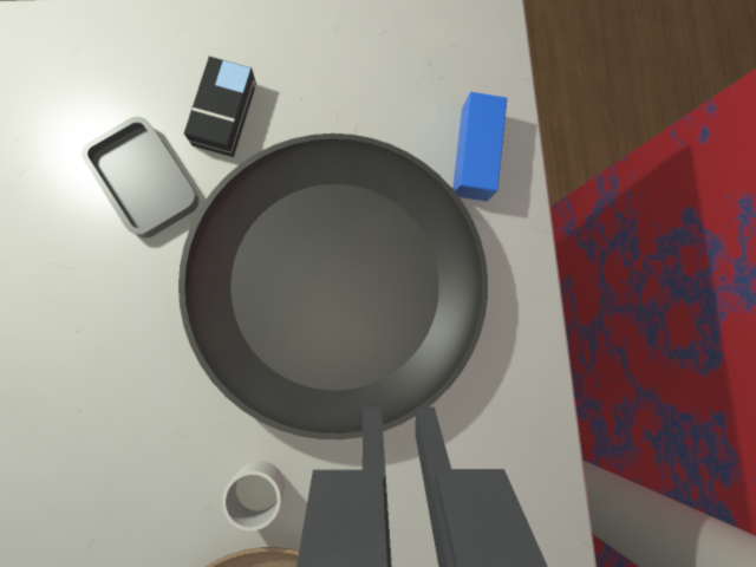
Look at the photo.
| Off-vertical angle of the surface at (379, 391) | 59° |
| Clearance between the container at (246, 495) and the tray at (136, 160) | 17 cm |
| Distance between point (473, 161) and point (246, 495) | 27 cm |
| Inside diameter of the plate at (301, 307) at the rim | 20 cm |
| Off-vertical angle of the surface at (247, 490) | 90° |
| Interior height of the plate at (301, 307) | 2 cm |
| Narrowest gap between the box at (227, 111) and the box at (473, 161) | 15 cm |
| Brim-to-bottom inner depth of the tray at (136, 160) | 1 cm |
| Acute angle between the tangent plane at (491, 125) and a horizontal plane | 0° |
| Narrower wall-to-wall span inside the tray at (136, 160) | 4 cm |
